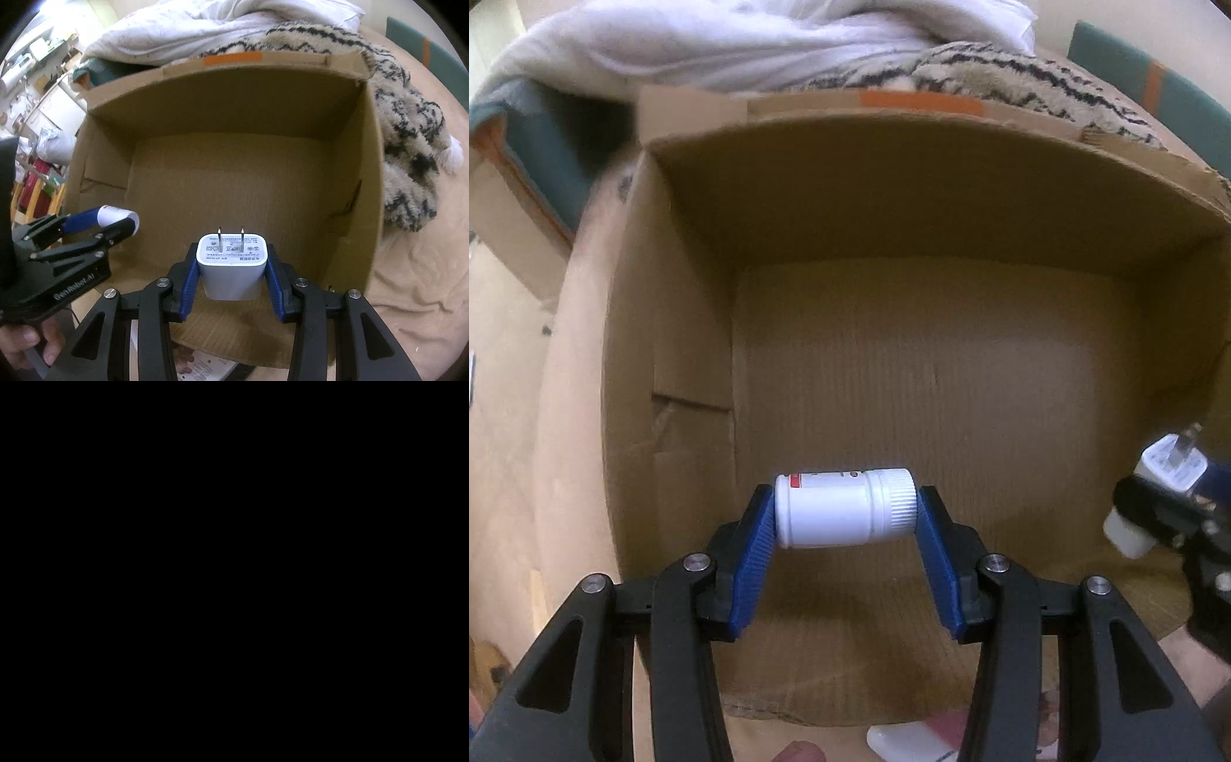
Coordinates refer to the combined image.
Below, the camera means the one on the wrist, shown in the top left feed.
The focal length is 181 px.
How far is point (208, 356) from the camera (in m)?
0.149
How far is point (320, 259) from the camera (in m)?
0.162
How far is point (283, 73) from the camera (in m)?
0.091
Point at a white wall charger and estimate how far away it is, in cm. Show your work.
Pixel: (232, 264)
Opposite edges: (198, 264), (265, 264)
Size in pixels = 265 - 198 = 67 px
Real size: about 3.8 cm
Depth = focal length * real size / size in pixels = 181 * 3.8 / 67 = 10.3 cm
